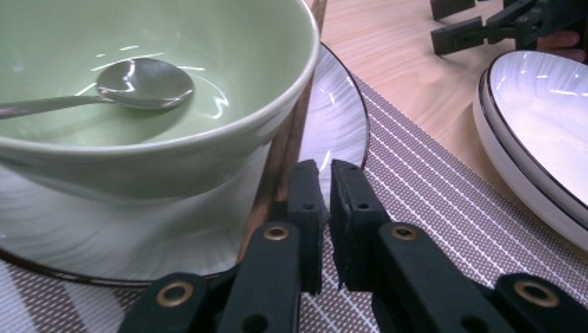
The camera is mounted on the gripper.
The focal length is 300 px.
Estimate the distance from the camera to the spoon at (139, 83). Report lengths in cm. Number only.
13.7
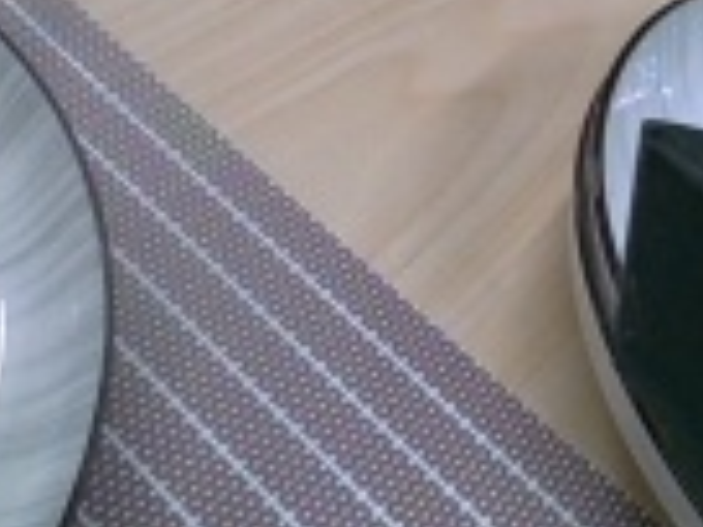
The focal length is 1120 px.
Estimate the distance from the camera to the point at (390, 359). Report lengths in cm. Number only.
21.4
